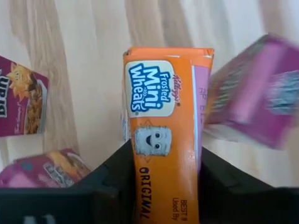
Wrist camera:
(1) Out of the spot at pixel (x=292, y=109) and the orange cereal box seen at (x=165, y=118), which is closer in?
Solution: the orange cereal box seen at (x=165, y=118)
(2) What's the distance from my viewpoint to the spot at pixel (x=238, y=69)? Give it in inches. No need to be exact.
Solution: 6 in
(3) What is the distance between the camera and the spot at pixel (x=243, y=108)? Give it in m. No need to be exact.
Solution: 0.14 m
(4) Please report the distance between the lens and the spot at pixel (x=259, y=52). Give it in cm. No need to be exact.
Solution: 14 cm
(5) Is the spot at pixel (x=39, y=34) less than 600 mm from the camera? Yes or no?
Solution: yes
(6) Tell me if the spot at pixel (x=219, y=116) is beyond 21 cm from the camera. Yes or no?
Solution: no
